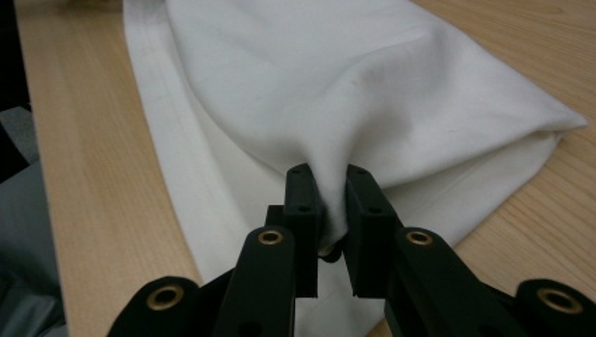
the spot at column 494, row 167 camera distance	4.8 inches.
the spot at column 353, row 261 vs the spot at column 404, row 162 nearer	The spot at column 353, row 261.
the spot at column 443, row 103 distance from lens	6.1 inches.
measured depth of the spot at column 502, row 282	4.5 inches.
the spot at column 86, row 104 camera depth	8.5 inches.
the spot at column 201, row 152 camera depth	6.8 inches.
